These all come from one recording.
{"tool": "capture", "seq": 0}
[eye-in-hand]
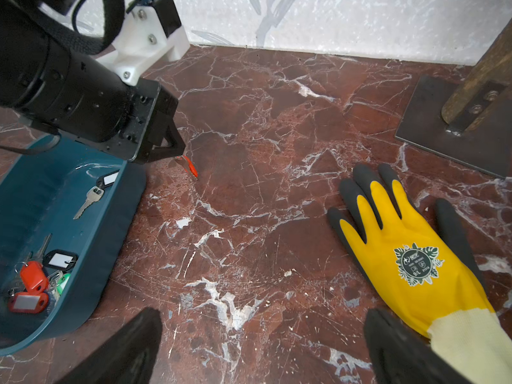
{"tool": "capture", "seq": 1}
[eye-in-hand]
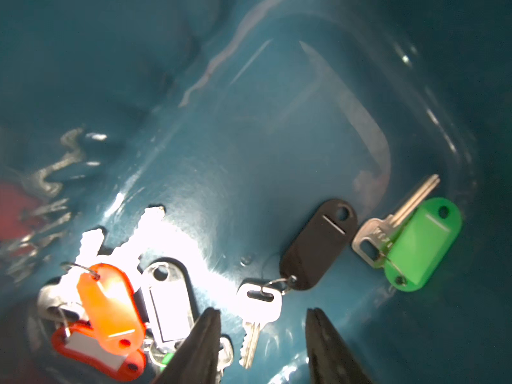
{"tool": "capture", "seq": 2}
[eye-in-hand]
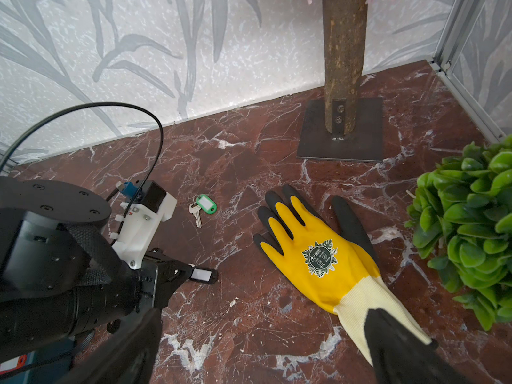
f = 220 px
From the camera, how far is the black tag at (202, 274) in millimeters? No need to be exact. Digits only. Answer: 325
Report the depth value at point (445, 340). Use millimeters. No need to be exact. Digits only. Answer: 228
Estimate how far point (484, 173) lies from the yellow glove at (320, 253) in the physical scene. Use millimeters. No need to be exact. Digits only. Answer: 173
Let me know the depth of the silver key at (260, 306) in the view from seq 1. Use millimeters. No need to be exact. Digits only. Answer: 117
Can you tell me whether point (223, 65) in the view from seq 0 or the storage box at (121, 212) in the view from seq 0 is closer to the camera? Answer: storage box at (121, 212) in the view from seq 0
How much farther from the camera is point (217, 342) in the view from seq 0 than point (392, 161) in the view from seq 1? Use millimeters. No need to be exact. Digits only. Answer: 137
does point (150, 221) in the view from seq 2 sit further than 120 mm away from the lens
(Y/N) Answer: Y.
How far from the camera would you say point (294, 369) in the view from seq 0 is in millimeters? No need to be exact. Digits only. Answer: 222
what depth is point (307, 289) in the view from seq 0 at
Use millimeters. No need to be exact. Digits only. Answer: 252
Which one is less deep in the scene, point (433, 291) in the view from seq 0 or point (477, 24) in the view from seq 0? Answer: point (433, 291) in the view from seq 0
